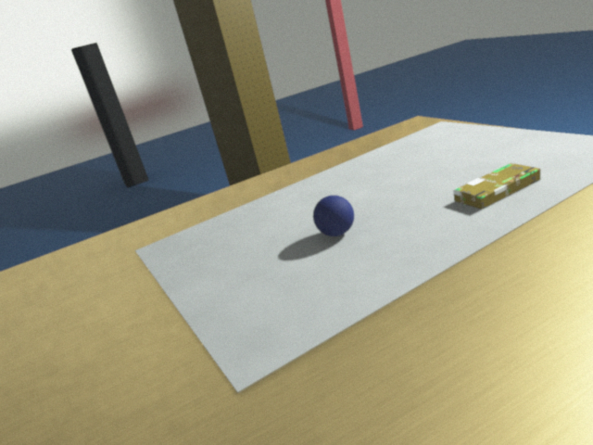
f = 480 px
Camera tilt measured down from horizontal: 23°
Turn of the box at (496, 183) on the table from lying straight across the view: 28°
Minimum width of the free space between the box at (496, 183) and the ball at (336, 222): 101 mm
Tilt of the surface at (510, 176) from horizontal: 1°
